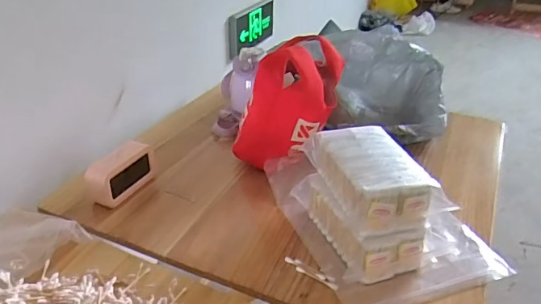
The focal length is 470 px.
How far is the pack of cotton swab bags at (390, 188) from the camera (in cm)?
77.8
